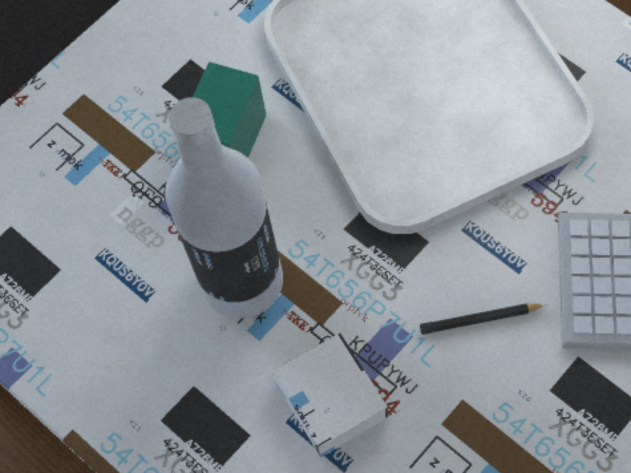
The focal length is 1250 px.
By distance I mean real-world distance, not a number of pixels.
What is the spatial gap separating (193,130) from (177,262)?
309mm

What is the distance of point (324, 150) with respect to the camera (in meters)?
1.21

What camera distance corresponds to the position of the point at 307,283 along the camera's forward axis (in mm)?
1155

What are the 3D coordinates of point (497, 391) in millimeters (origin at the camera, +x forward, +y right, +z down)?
(1099, 160, 137)

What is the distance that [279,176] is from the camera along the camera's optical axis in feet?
3.95

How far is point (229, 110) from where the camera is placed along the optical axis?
45.35 inches

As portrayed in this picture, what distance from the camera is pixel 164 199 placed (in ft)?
3.94

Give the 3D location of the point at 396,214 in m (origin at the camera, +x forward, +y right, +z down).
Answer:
(1.174, 0.076, -0.021)

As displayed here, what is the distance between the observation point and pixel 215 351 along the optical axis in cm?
113.3

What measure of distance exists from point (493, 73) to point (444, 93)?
0.177 ft

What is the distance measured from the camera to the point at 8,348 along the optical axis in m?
1.15

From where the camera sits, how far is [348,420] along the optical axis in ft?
3.50

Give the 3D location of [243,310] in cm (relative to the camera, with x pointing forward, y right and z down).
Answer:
(112.7, -6.4, 6.6)

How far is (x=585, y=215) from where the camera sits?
45.21 inches
